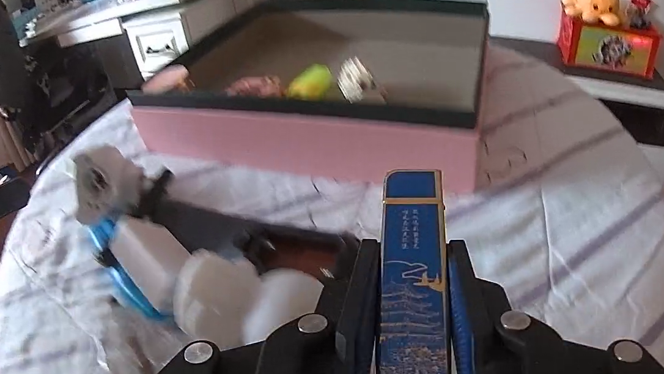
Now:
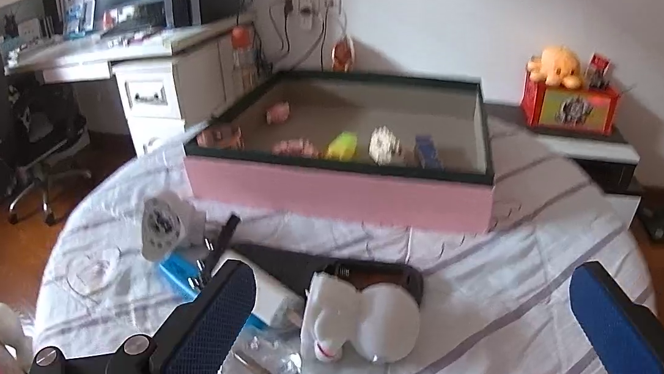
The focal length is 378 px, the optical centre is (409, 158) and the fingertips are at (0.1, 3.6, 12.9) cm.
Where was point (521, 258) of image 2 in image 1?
[513, 234]
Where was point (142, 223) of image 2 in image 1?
[77, 184]
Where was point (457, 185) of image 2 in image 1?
[431, 128]
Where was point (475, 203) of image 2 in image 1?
[455, 152]
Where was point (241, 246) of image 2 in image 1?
[166, 209]
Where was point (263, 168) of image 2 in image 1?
[211, 114]
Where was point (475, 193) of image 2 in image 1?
[454, 139]
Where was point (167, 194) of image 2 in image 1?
[102, 149]
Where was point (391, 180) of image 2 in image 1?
[352, 123]
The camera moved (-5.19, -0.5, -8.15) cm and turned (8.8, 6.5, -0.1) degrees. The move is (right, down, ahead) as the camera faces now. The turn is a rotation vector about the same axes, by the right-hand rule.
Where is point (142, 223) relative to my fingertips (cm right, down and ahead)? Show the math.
Match in image 1: (77, 184)
Lens distortion: too large to triangulate
Estimated depth ~ 23.9 cm
Right of the camera ~ -20.9 cm
Down from the camera ~ 5.1 cm
Offset = (right, down, depth) - fingertips = (-20.9, 5.1, 23.9) - (0.1, 3.6, 12.9) = (-21.0, 1.5, 11.0) cm
Would closing now pinch that exact spot? no
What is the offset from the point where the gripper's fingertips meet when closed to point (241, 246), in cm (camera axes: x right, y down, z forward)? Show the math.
Match in image 1: (166, 209)
Lens distortion: too large to triangulate
Estimated depth ~ 26.7 cm
Right of the camera ~ -13.1 cm
Down from the camera ~ 6.9 cm
Offset = (right, down, depth) - fingertips = (-13.1, 6.9, 26.7) - (0.1, 3.6, 12.9) = (-13.2, 3.3, 13.8) cm
Would closing now pinch that exact spot? no
